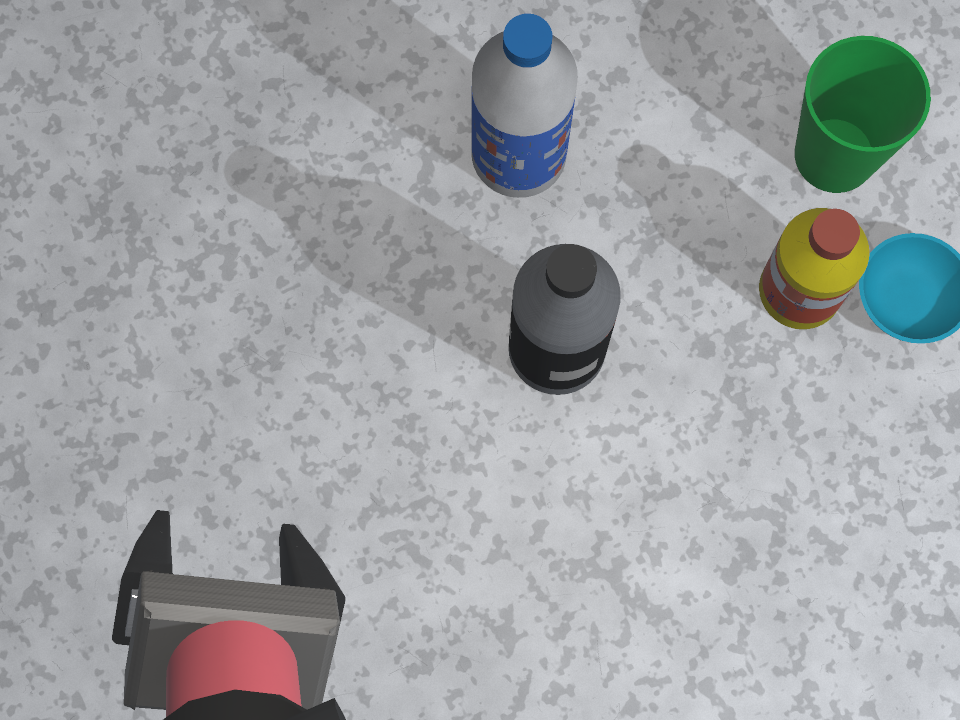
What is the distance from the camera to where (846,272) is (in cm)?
112.0

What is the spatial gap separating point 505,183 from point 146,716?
43.2 centimetres

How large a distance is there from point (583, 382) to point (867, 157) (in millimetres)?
239

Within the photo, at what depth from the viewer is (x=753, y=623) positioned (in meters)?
1.154

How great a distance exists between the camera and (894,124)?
3.923ft

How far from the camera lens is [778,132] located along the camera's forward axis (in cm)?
124.7

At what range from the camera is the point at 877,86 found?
119.3cm

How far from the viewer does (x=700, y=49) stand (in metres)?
1.264

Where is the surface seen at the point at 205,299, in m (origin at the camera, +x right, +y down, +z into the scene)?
(-0.191, -0.042, 1.211)

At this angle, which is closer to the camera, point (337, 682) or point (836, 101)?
point (337, 682)

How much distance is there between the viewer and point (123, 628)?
2.570ft

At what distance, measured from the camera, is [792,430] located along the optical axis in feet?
3.901

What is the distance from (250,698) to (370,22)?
70.3cm

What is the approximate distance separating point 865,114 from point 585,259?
30.4 cm

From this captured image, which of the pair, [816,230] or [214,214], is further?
[214,214]

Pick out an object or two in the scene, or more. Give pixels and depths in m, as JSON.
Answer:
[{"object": "bowl", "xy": [913, 288], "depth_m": 1.213}, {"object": "cup", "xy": [858, 110], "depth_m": 1.227}]

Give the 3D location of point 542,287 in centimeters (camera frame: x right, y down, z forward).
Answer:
(3.8, -4.4, 105.8)
